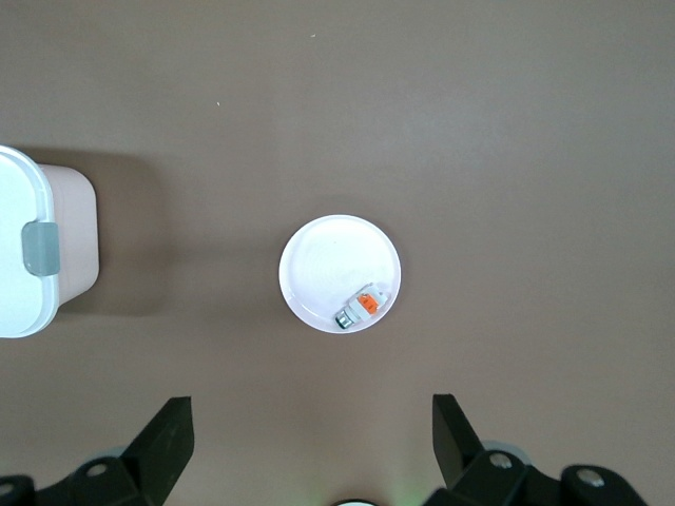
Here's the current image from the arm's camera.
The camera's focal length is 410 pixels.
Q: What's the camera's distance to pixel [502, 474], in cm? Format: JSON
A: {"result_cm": 9.8}
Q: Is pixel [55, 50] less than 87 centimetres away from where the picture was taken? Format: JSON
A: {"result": true}
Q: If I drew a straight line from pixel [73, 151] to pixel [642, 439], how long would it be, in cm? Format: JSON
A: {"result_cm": 101.8}
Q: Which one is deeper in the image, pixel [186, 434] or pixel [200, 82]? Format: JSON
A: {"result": "pixel [200, 82]"}
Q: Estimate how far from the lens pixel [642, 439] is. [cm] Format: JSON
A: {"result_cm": 66.8}
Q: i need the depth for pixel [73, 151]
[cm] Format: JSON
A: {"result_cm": 61.5}
